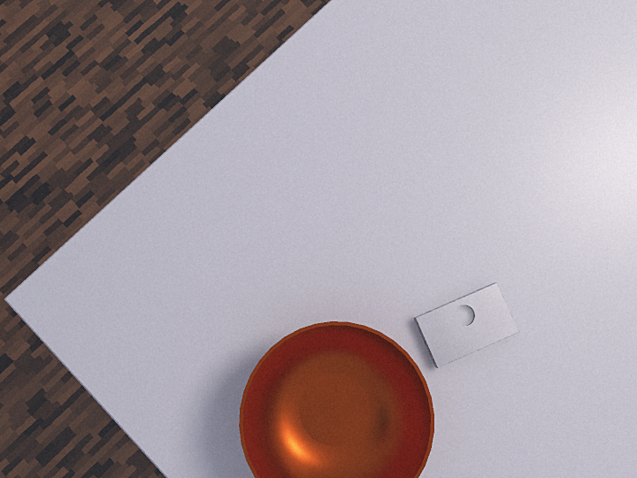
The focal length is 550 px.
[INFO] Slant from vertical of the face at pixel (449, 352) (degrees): 90°
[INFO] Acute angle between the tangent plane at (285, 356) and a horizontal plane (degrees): 54°
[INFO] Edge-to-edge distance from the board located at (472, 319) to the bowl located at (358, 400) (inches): 1.4 inches
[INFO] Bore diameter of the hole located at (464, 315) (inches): 0.7 inches
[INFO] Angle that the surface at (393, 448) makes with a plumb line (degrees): 46°
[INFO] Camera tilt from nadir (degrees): 7°
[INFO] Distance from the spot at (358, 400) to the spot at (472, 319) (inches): 5.0 inches
